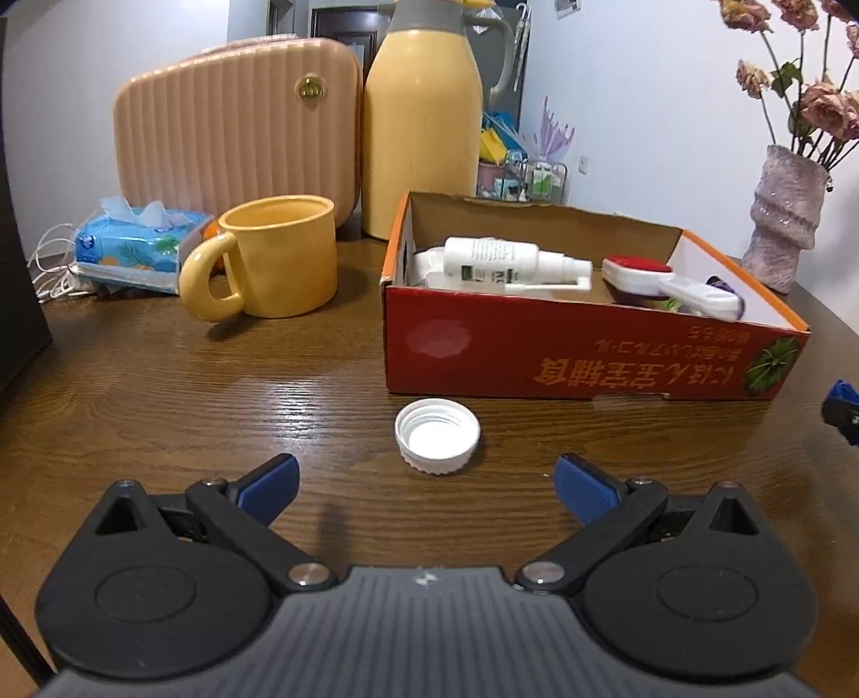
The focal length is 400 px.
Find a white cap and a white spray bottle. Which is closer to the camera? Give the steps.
White cap: at (438, 438), depth: about 19.1 cm
White spray bottle: at (500, 258), depth: about 24.1 cm
Depths: 19.1 < 24.1
Answer: white cap
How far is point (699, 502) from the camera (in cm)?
8.3
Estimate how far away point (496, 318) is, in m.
0.199
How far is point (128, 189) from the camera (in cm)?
34.8
